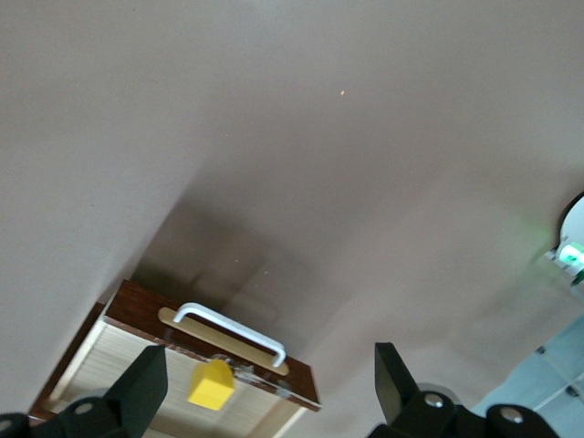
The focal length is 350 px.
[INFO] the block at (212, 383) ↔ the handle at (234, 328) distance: 84 mm
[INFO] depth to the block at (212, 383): 479 mm
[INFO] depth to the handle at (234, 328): 475 mm
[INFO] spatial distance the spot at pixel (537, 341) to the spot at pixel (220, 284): 702 mm
